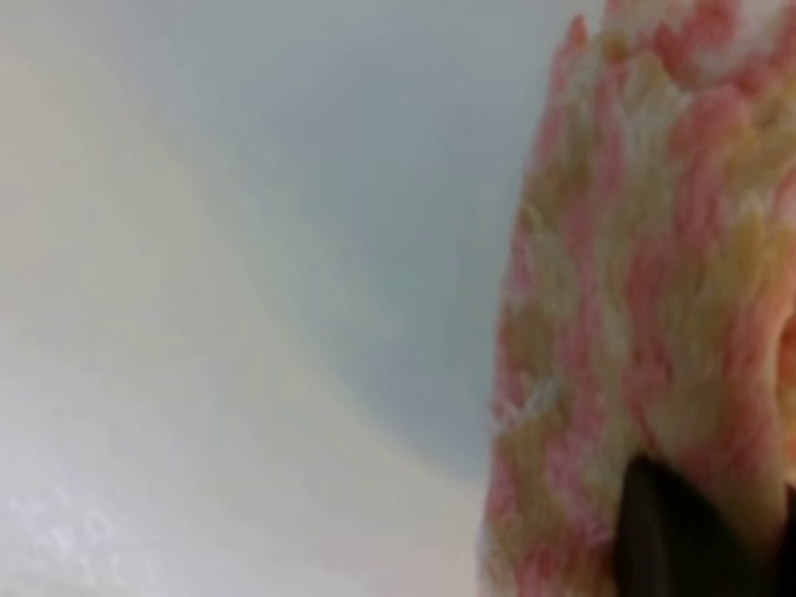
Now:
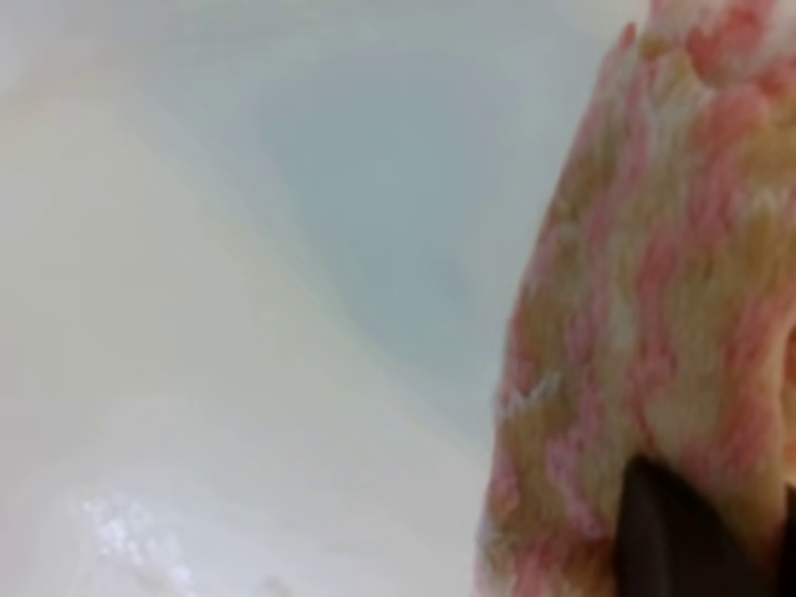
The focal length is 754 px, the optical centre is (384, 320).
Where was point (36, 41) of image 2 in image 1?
out of view
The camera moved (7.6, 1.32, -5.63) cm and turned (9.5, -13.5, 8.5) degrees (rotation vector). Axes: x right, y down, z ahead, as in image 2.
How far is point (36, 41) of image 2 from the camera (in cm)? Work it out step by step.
Match in image 1: out of view, so can't triangulate
Depth ≈ 19.1 cm
